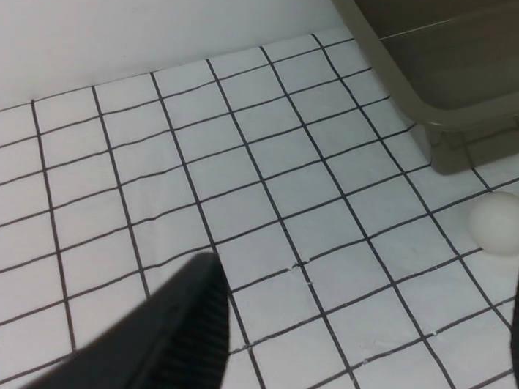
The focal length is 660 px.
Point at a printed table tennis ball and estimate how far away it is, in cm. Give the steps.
Position in the image: (499, 217)
Edges: (500, 192), (500, 254)
Apparent size = 254 - 192 = 62 px
Physical size ≈ 4.0 cm
Distance = focal length * physical size / apparent size = 660 * 4.0 / 62 = 42.6 cm
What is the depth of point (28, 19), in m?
0.489
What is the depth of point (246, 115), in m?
0.525
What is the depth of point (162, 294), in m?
0.098
